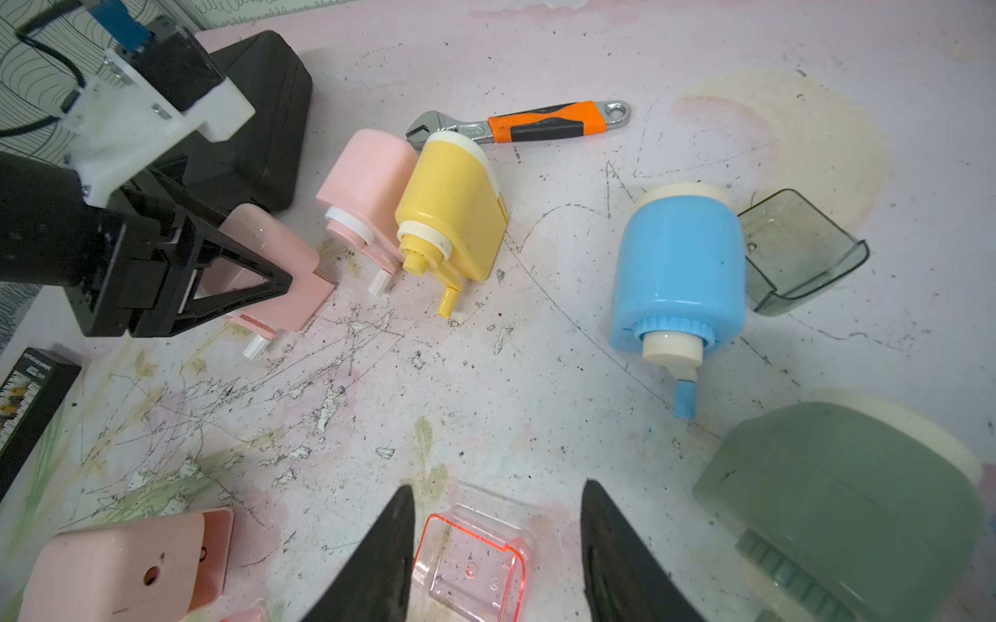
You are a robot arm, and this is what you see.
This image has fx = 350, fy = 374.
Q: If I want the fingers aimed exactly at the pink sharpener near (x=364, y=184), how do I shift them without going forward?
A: left by 88 mm and up by 50 mm
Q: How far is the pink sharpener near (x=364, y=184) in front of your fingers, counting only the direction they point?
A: ~180 mm
